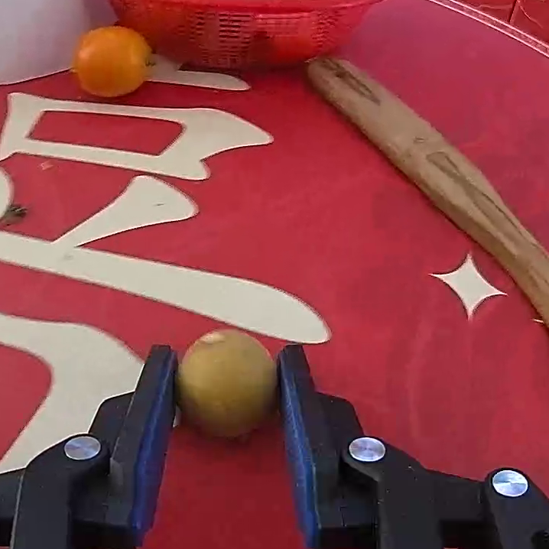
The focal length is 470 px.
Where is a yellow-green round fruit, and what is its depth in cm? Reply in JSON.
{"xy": [228, 393], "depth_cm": 10.0}
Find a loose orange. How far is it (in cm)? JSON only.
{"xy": [112, 60], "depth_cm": 19.3}
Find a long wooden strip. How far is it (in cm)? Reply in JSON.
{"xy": [531, 243], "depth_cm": 15.3}
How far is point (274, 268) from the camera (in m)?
0.154
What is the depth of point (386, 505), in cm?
6.1
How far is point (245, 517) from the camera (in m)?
0.104
